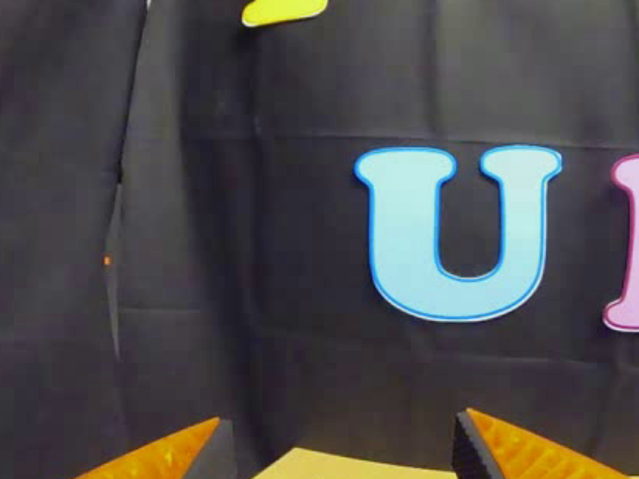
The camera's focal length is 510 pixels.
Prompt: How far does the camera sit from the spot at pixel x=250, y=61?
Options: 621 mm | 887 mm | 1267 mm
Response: 887 mm

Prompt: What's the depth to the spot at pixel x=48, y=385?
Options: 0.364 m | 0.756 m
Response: 0.756 m

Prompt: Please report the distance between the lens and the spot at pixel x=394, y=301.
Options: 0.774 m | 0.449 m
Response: 0.774 m

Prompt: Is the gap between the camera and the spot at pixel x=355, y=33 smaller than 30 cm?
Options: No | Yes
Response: No

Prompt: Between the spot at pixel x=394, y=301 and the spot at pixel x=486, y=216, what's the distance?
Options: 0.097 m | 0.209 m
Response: 0.209 m

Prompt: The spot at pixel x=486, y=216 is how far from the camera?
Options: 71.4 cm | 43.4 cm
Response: 71.4 cm

